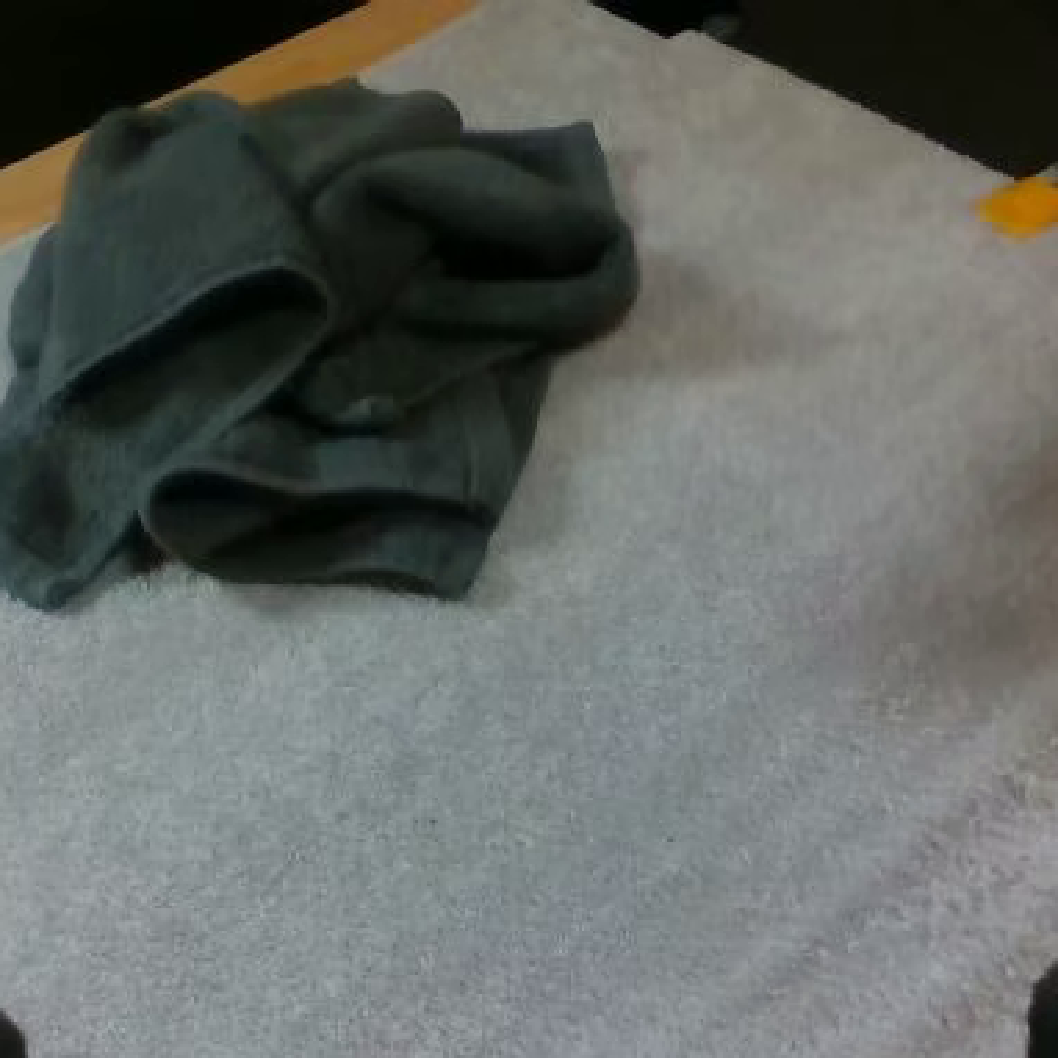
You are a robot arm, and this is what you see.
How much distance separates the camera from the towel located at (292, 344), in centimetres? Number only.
55.7

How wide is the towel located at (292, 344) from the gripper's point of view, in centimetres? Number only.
21.6

